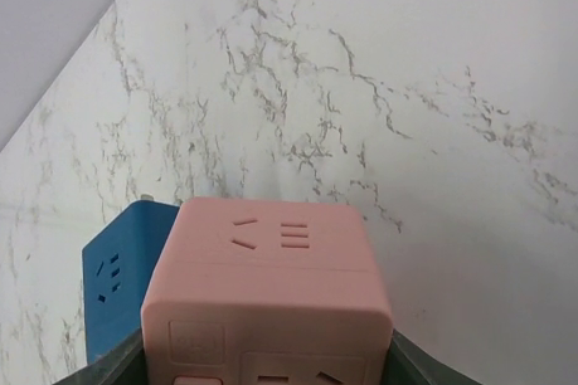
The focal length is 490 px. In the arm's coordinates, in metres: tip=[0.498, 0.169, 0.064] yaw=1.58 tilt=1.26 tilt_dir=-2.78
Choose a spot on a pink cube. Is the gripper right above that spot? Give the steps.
Pink cube: at (268, 325)
Going straight down, the gripper lands at: (364, 340)
Offset right in the image ≈ 0.028 m (as if seen from straight overhead; perspective puts the point's pixel left of the landing spot)
Offset up in the image ≈ -0.002 m
Image right, in the arm's axes = (cos(yaw), sin(yaw)) = (cos(1.58), sin(1.58)) = (-0.009, 1.000)
Image up, in the arm's axes = (-sin(yaw), cos(yaw)) = (-1.000, -0.009)
Move = offset right * image right + offset up * image up = 0.028 * (-0.009, 1.000) + (-0.002) * (-1.000, -0.009) = (0.002, 0.028) m
Target = tip + move = (0.498, 0.169) + (0.002, 0.028) = (0.500, 0.197) m
Distance to move = sqrt(0.002^2 + 0.028^2) = 0.028 m
Lined up (within 0.02 m)? 0.028 >= 0.02, so no
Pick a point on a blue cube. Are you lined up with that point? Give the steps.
Blue cube: at (120, 257)
Going straight down, the gripper lands at: (364, 340)
Offset right in the image ≈ -0.074 m
Offset up in the image ≈ 0.036 m
Image right, in the arm's axes = (cos(yaw), sin(yaw)) = (cos(1.58), sin(1.58)) = (-0.009, 1.000)
Image up, in the arm's axes = (-sin(yaw), cos(yaw)) = (-1.000, -0.009)
Move = offset right * image right + offset up * image up = -0.074 * (-0.009, 1.000) + 0.036 * (-1.000, -0.009) = (-0.035, -0.074) m
Target = tip + move = (0.498, 0.169) + (-0.035, -0.074) = (0.463, 0.095) m
Distance to move = sqrt((-0.035)^2 + (-0.074)^2) = 0.082 m
Lined up (within 0.02 m)? 0.082 >= 0.02, so no
